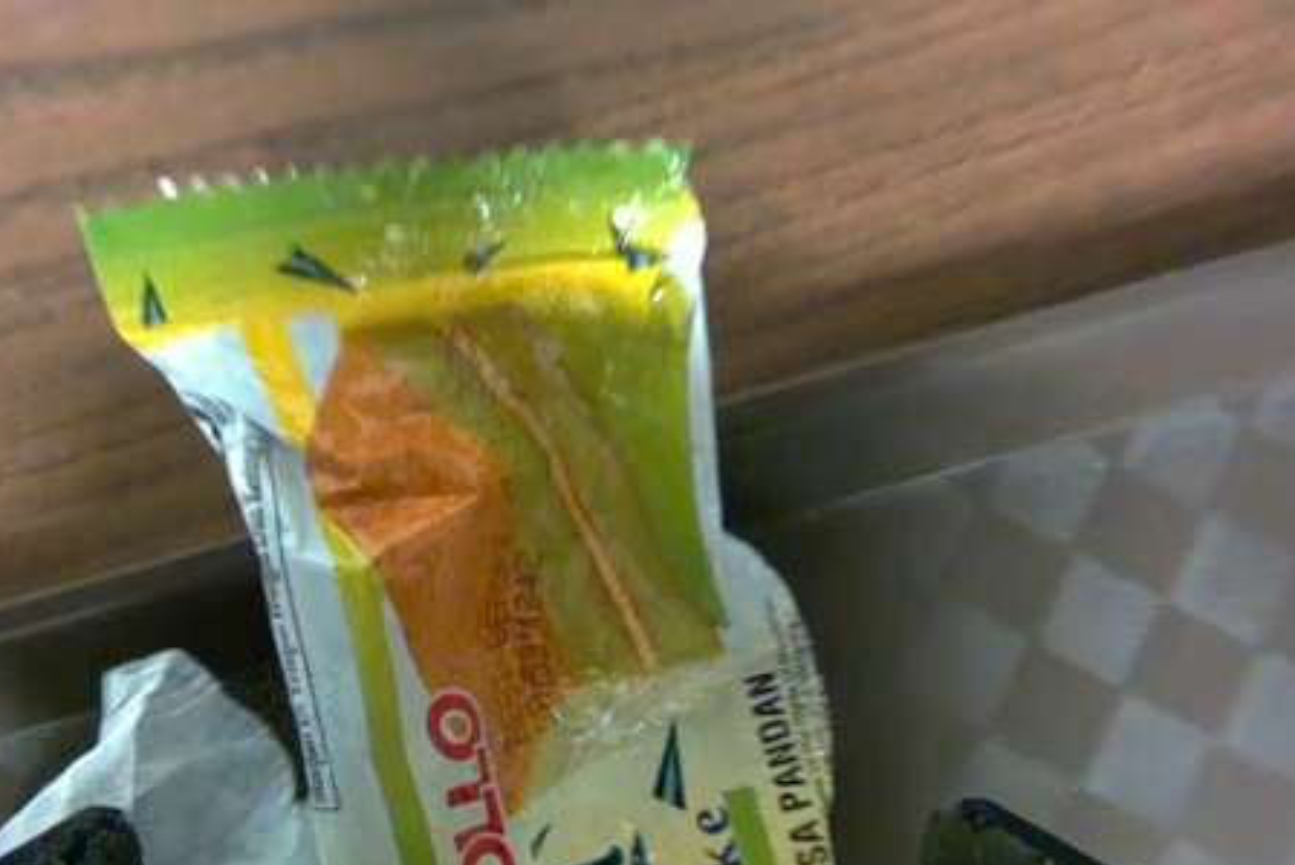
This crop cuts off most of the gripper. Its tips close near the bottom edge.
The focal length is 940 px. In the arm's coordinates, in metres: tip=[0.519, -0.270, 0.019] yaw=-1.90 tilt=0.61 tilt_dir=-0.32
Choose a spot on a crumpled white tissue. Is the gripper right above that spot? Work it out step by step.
Crumpled white tissue: at (180, 825)
Where the gripper would land: (521, 855)
Gap right in the image ≈ -0.033 m
Gap up in the image ≈ 0.004 m
Image right, in the arm's axes = (cos(yaw), sin(yaw)) = (cos(-1.90), sin(-1.90)) = (-0.323, -0.946)
Image up, in the arm's axes = (-sin(yaw), cos(yaw)) = (0.946, -0.323)
Move = gap right × image right + gap up × image up = -0.033 × (-0.323, -0.946) + 0.004 × (0.946, -0.323) = (0.014, 0.030) m
Goal = tip + move = (0.519, -0.270) + (0.014, 0.030) = (0.533, -0.240) m
Distance to move = √(0.014² + 0.030²) = 0.033 m
Lined up (within 0.02 m)? 0.033 ≥ 0.02, so no
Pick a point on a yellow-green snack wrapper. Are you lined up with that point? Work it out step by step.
Yellow-green snack wrapper: at (498, 582)
Where the gripper would land: (521, 855)
Gap right in the image ≈ -0.002 m
Gap up in the image ≈ 0.027 m
Image right, in the arm's axes = (cos(yaw), sin(yaw)) = (cos(-1.90), sin(-1.90)) = (-0.323, -0.946)
Image up, in the arm's axes = (-sin(yaw), cos(yaw)) = (0.946, -0.323)
Move = gap right × image right + gap up × image up = -0.002 × (-0.323, -0.946) + 0.027 × (0.946, -0.323) = (0.026, -0.007) m
Goal = tip + move = (0.519, -0.270) + (0.026, -0.007) = (0.545, -0.277) m
Distance to move = √(0.026² + (-0.007)²) = 0.027 m
Lined up (within 0.02 m)? 0.027 ≥ 0.02, so no
